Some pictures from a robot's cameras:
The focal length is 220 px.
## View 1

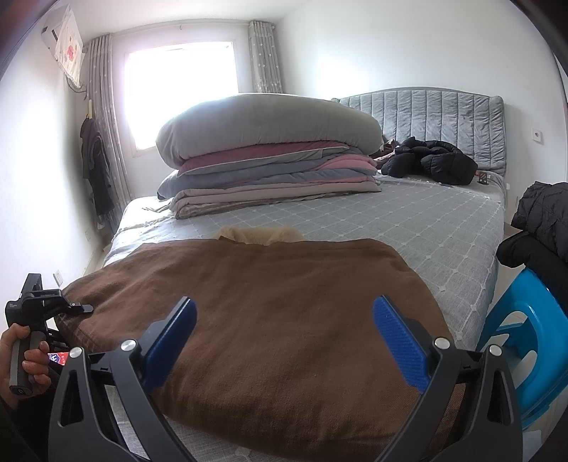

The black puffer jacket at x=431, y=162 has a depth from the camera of 3.2 ft.
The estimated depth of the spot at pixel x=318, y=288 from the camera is 0.9 ft.
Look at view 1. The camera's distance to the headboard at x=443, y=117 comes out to 4.0 ft.
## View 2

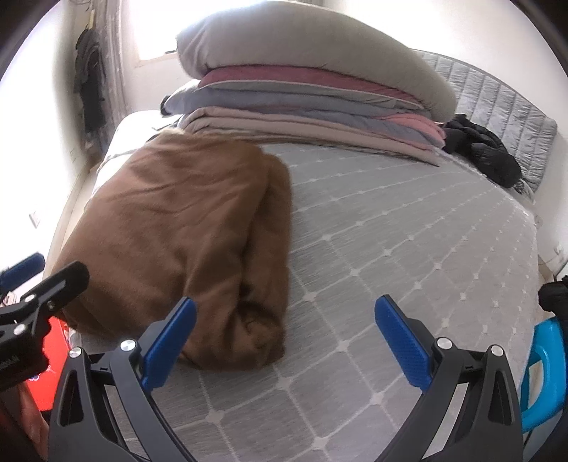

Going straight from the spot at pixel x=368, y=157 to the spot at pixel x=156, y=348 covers 2.1 ft.
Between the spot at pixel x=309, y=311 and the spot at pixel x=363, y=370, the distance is 0.3 ft.
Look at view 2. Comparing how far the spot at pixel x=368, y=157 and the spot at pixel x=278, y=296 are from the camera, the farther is the spot at pixel x=368, y=157.
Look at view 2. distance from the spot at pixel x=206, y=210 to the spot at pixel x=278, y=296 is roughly 0.4 ft
